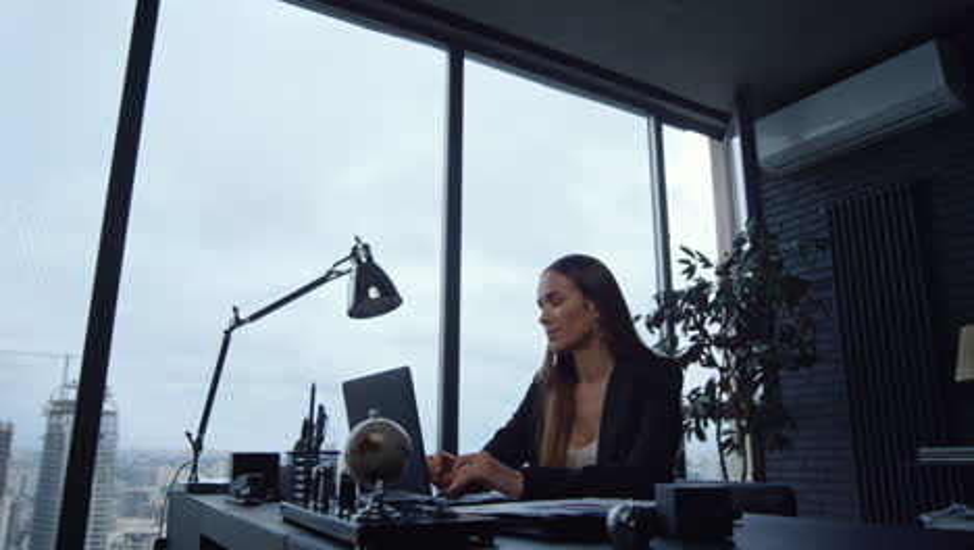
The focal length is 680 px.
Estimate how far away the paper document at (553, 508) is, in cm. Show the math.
Edge pixels: (451, 510), (655, 505)
Real span ≈ 29.1 cm
Apparent span = √((655 - 451)² + (510 - 505)²) = 204 px
Distance = focal length × real span / apparent span = 680 × 29.1 / 204 = 97.0 cm
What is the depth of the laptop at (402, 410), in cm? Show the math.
Edge pixels: (378, 371), (398, 491)
Real span ≈ 21.8 cm
Apparent span = √((398 - 378)² + (491 - 371)²) = 122 px
Distance = focal length × real span / apparent span = 680 × 21.8 / 122 = 121.5 cm
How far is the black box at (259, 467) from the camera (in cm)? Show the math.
Edge pixels: (229, 474), (280, 474)
Real span ≈ 14.6 cm
Apparent span = 280 - 229 = 51 px
Distance = focal length × real span / apparent span = 680 × 14.6 / 51 = 194.7 cm
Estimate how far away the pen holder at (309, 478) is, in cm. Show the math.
Edge pixels: (321, 449), (321, 506)
Real span ≈ 12.3 cm
Apparent span = 506 - 449 = 57 px
Distance = focal length × real span / apparent span = 680 × 12.3 / 57 = 146.7 cm
